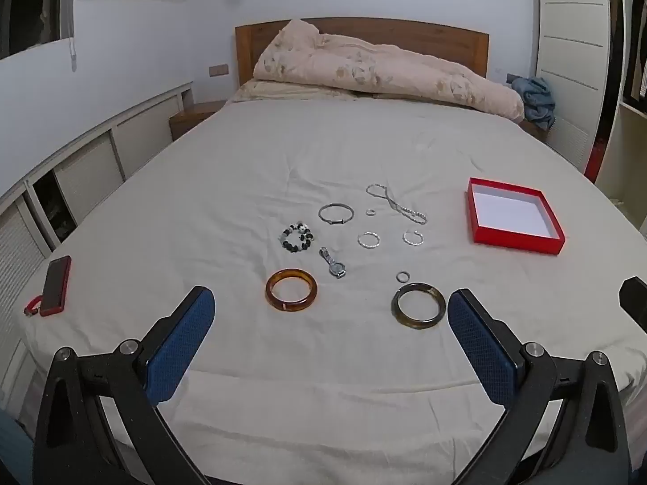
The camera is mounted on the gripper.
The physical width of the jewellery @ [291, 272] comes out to 3.0 inches.
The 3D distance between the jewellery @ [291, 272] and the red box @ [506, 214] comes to 18.6 inches.
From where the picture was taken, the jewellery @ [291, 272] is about 16.1 inches away.
